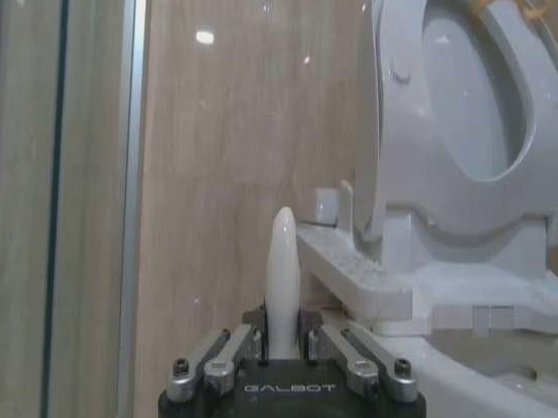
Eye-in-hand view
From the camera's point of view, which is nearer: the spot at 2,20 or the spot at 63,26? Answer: the spot at 2,20
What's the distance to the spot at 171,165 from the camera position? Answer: approximately 780 millimetres
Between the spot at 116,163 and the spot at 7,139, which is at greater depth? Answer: the spot at 116,163
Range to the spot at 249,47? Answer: approximately 839 millimetres
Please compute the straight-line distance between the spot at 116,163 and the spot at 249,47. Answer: approximately 386 millimetres
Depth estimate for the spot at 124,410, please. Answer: approximately 715 millimetres
